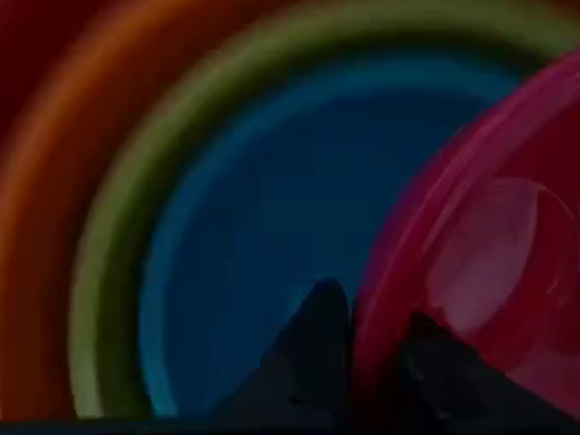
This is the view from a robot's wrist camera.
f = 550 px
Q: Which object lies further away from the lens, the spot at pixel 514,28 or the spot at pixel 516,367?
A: The spot at pixel 514,28
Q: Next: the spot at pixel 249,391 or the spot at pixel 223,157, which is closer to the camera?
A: The spot at pixel 249,391
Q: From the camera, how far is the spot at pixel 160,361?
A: Approx. 7.0 inches
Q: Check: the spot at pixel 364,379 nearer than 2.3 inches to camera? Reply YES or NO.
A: NO
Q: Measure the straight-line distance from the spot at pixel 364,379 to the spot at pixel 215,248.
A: Approx. 4.2 inches
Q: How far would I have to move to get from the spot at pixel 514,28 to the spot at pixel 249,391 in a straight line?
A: Approx. 5.7 inches
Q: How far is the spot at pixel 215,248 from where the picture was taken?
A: Approx. 7.1 inches
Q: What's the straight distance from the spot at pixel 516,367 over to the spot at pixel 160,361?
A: Approx. 4.2 inches
